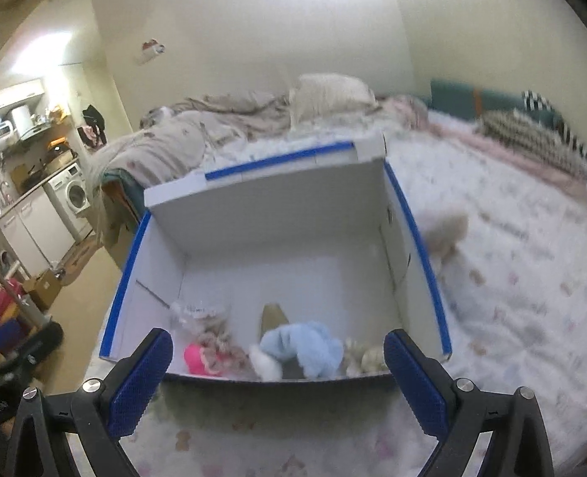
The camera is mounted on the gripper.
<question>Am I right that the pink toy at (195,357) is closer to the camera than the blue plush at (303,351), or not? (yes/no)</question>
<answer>No</answer>
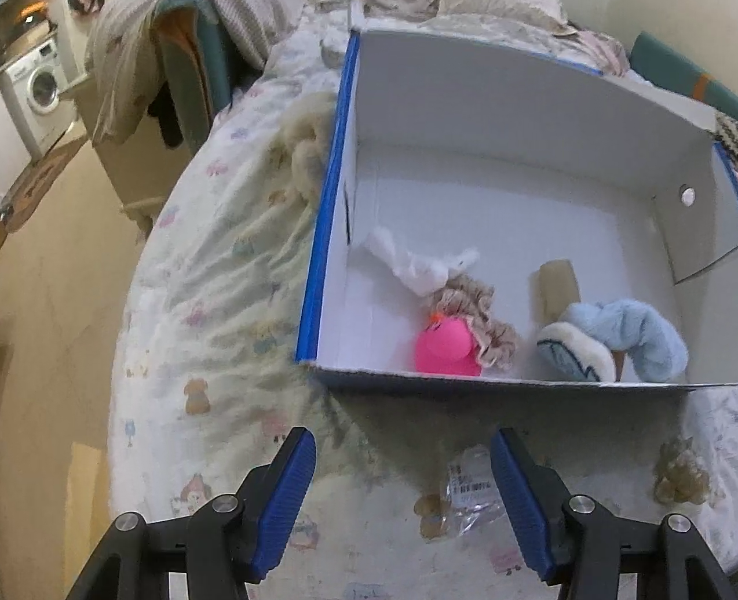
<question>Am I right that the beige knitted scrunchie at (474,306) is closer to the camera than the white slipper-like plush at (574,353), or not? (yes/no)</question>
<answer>No</answer>
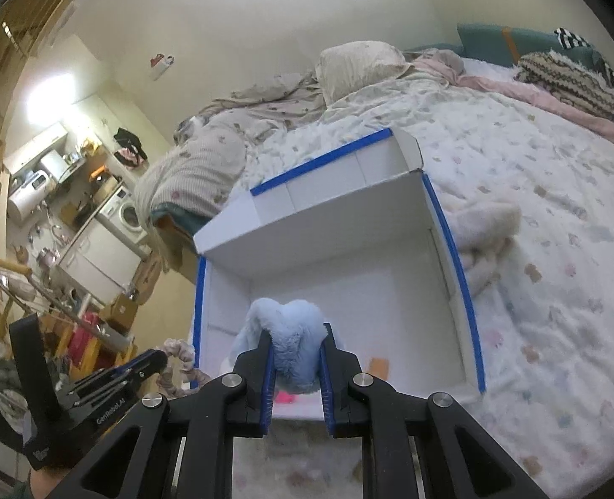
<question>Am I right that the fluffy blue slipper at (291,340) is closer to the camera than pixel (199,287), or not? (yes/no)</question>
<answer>Yes</answer>
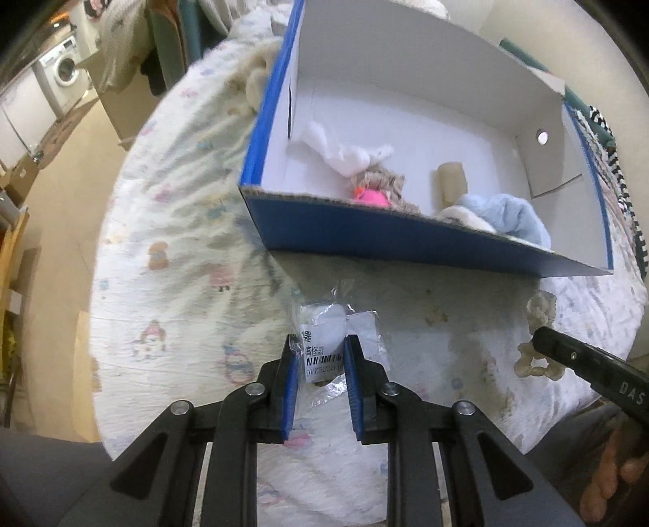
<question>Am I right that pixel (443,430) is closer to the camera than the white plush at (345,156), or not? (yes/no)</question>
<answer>Yes</answer>
